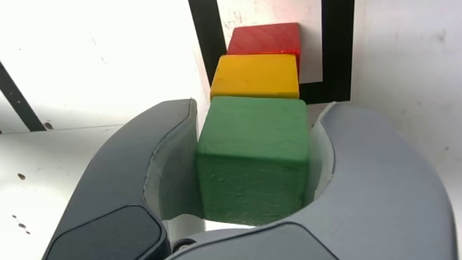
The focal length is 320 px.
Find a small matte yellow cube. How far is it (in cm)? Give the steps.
Location: (249, 76)
Edge pixels: (214, 76), (297, 76)
Span in pixels = 297 - 214 = 83 px
Actual span ≈ 3.9 cm
Distance = focal length · actual span / span in pixels = 320 · 3.9 / 83 = 15.0 cm
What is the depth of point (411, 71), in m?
0.204
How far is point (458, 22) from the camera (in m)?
0.182
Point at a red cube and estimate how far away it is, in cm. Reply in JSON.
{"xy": [279, 37], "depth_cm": 18.7}
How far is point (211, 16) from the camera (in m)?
0.207
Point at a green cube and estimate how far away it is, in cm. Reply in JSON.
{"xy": [252, 147], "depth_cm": 11.2}
